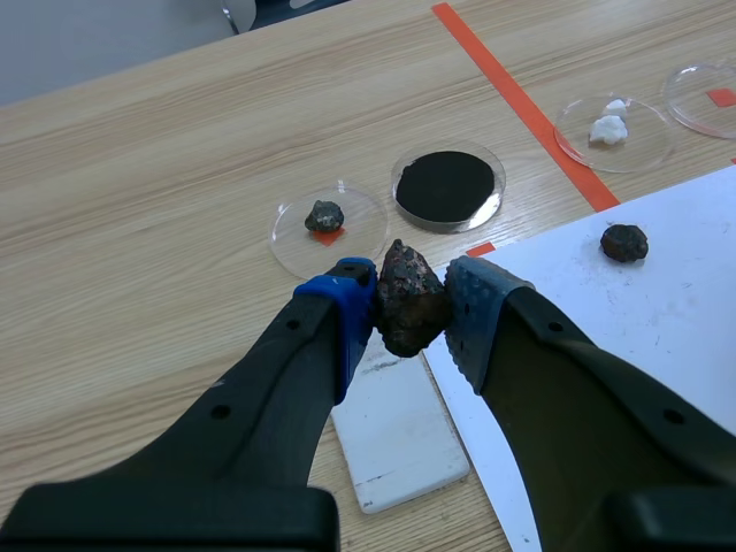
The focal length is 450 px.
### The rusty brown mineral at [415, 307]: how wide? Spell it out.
One inch

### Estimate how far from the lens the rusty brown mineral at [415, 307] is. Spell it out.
Five inches

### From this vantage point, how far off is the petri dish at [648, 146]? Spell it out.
Fourteen inches

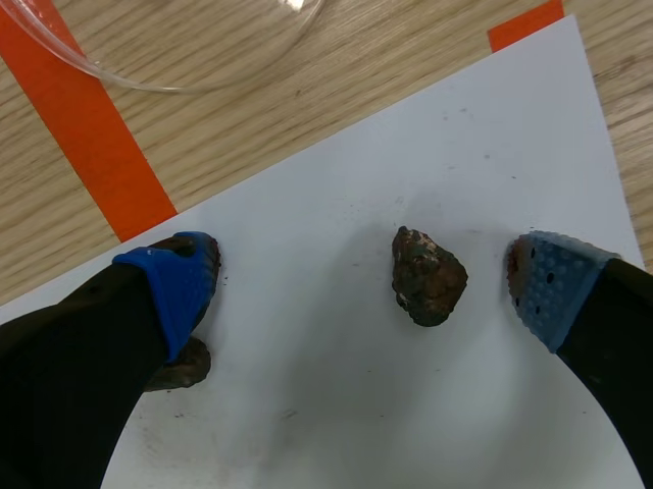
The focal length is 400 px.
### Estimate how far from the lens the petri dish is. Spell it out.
Four inches

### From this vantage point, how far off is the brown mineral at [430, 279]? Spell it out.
Four inches

